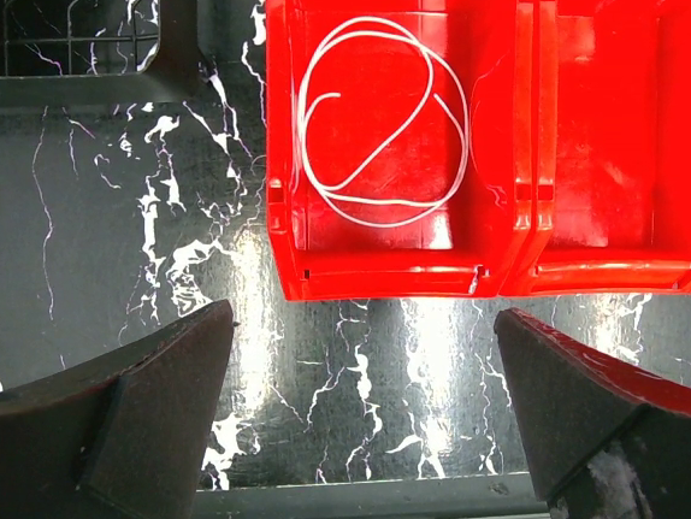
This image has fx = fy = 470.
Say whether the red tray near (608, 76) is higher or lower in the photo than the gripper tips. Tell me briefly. The red tray near (608, 76) is higher in the photo.
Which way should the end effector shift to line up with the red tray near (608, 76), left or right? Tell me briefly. Right, that's it.
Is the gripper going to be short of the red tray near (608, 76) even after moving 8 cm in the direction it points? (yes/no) Yes
